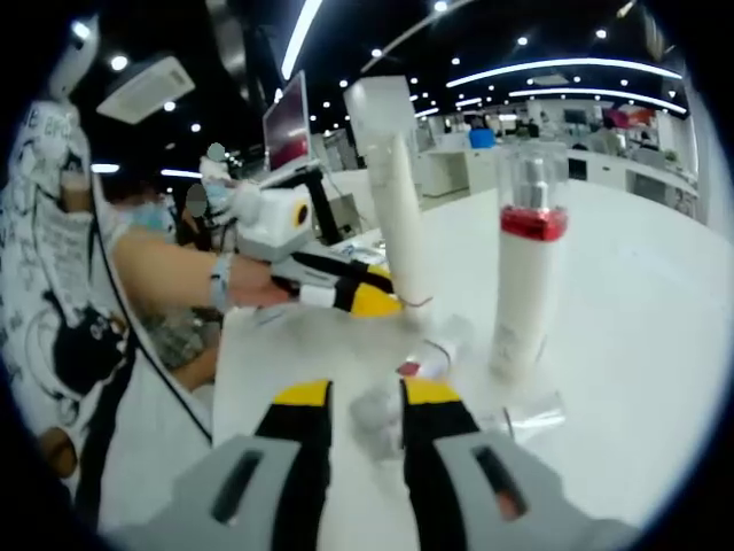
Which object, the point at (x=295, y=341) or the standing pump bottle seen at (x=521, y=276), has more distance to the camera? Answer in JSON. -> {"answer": "point at (x=295, y=341)"}
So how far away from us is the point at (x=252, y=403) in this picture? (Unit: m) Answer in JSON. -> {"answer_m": 0.20}
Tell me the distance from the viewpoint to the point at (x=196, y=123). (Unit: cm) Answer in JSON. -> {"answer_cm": 272}
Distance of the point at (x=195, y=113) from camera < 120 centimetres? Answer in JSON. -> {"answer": false}
